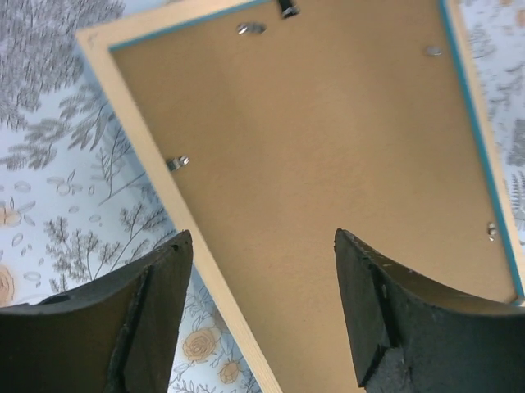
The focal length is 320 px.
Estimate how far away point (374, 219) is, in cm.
30.9
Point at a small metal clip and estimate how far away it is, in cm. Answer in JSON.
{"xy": [174, 164], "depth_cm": 24.3}
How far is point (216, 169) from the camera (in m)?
0.254
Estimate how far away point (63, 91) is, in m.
0.221
